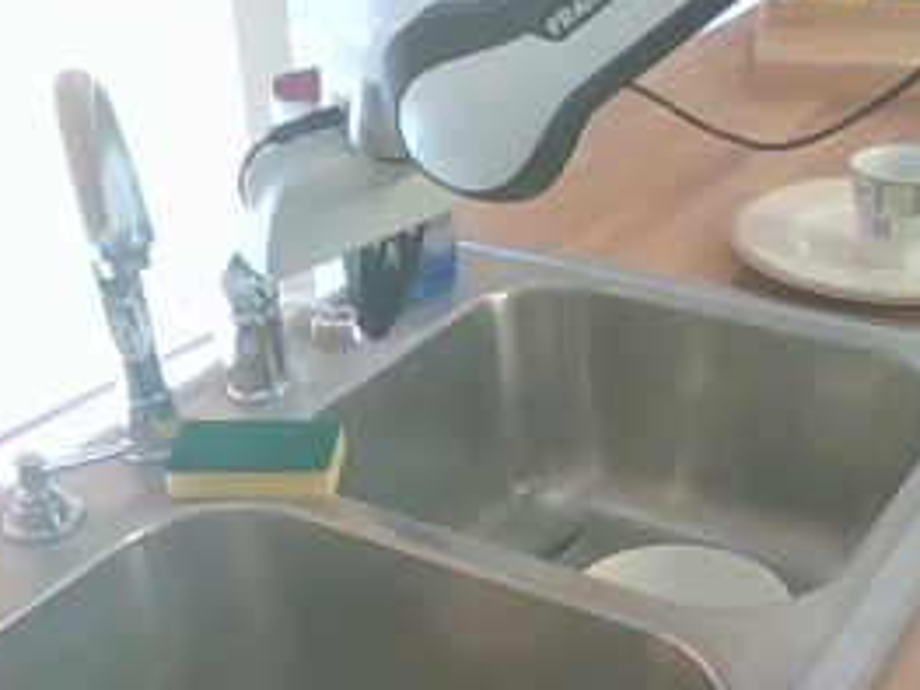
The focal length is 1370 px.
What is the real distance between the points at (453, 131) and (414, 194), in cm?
20.0
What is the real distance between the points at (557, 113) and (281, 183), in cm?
20.4
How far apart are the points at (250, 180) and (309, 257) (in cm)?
6.4
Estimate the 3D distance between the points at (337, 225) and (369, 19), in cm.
12.8
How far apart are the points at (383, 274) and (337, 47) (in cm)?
16.3
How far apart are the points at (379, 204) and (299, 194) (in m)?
0.06
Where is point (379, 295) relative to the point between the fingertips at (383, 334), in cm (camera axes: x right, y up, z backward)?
0.2, 1.8, 4.9
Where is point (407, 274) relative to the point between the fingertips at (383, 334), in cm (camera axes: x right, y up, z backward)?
2.0, 3.2, 4.5
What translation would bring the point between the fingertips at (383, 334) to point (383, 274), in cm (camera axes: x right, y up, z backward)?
0.5, 2.9, 6.0
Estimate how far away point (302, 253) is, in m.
0.80
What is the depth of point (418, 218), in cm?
84.6
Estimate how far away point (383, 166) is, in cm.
79.2
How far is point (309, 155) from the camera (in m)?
0.77
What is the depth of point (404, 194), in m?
0.82
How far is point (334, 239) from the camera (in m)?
0.81
